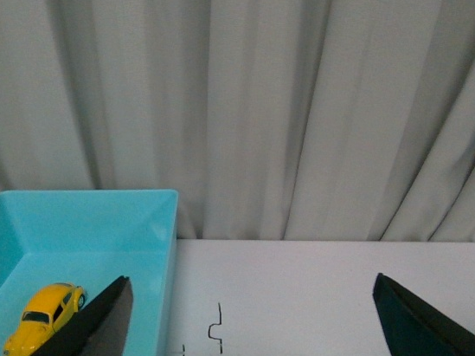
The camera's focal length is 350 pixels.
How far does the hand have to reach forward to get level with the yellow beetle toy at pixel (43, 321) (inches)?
Approx. 6.8 in.

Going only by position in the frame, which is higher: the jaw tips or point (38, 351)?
The jaw tips.

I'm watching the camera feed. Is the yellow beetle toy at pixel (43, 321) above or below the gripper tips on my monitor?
Below.

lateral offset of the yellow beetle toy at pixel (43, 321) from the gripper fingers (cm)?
18.8 cm left.

